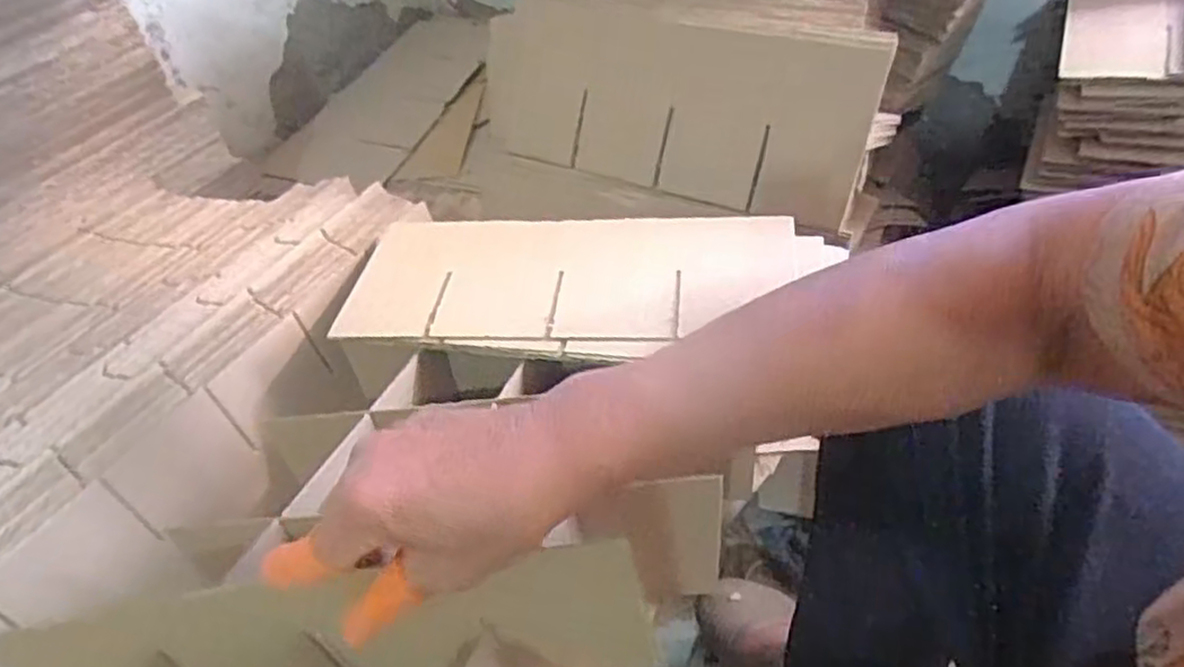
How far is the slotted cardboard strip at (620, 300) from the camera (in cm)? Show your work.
Edge pixels: (367, 264), (846, 257)
Actual size ≈ 34.3 cm
Size in the image = √((846 − 367)² + (264 − 257)²) = 479 px
Focal length ≈ 750 px
Distance from the camera = focal length × actual size ÷ size in the image = 750 × 34.3 ÷ 479 = 53.7 cm
